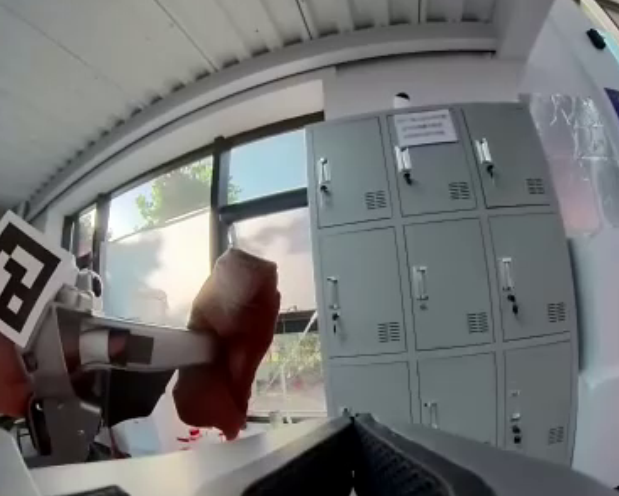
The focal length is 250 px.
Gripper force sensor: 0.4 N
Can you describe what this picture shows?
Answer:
A rust-red cloth-like item is held up beside a grey metal arm or gripper with a black-and-white marker, in a room with large windows and a bank of grey lockers.
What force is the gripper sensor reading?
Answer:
0.4 N
Check: the point at [476, 231] nearer than 2000 mm to camera? Reply YES or NO.
Answer:
YES
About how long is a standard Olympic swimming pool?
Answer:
An Olympic swimming pool is 50 metres long.
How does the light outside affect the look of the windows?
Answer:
Daylight makes the windows look very bright and partly washed out.
Measure the point at [547, 405] to the cloth at pixel [230, 336], straight line. Report lengths in millimetres. Reply in plain English.
Answer:
Going straight from the point at [547, 405] to the cloth at pixel [230, 336] covers 993 mm.
When you look at this photo, can you tell me which of the two, the cloth at pixel [230, 336] or the point at [355, 194], is positioned farther away from the camera that took it? Reply in plain English.
Answer:
Between the cloth at pixel [230, 336] and the point at [355, 194], the greater distance from the camera belongs to the point at [355, 194].
Which is closer: the point at [321, 318], the point at [137, 351]? Reply in plain English.
Answer:
Measured from the camera, the closer of the point at [321, 318] and the point at [137, 351] is the point at [137, 351].
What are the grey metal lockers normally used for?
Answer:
They are used for storing belongings securely.
